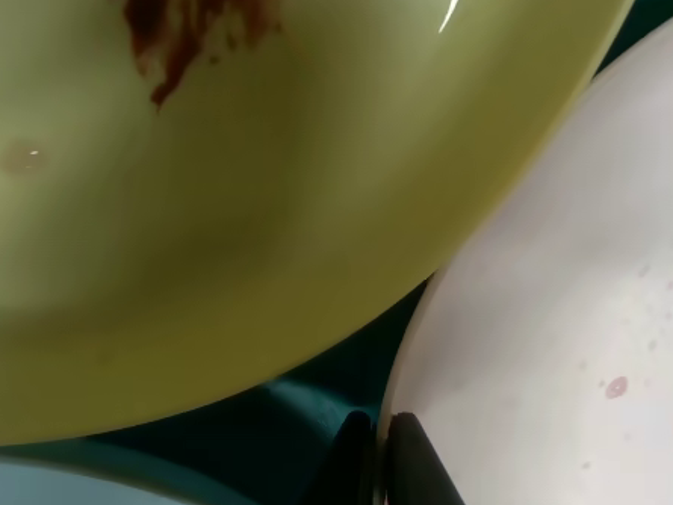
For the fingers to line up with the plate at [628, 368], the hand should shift 5.6 cm right.
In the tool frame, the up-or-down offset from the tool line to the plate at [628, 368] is 0.4 cm up.
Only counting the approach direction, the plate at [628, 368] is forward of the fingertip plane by 1.6 cm.
